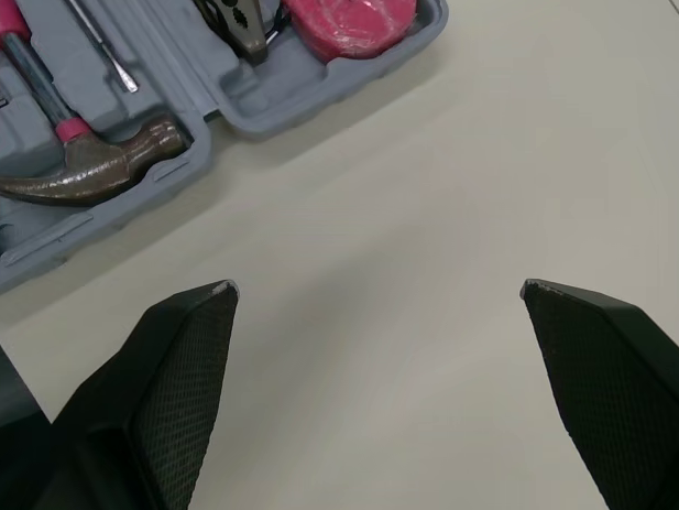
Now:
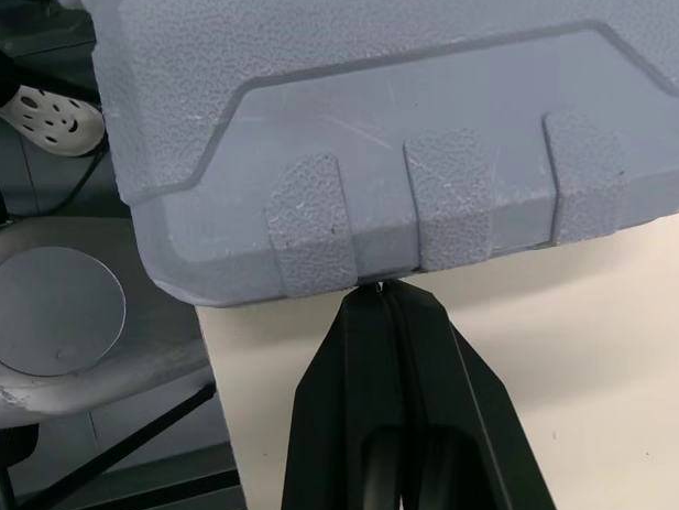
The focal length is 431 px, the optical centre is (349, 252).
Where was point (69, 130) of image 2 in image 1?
out of view
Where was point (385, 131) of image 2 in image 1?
out of view
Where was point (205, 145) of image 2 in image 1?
out of view
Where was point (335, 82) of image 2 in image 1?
out of view
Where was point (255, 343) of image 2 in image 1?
out of view
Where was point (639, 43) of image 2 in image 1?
out of view
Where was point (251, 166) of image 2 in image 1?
out of view
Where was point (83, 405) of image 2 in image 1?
out of view
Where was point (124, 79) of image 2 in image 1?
out of view
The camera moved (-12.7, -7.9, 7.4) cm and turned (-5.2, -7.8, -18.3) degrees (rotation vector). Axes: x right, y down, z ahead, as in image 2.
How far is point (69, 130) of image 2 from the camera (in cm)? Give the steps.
In image 1: out of view, so can't triangulate
Depth ≈ 70.3 cm
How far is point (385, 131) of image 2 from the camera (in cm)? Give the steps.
In image 1: out of view, so can't triangulate
Depth ≈ 7.3 cm
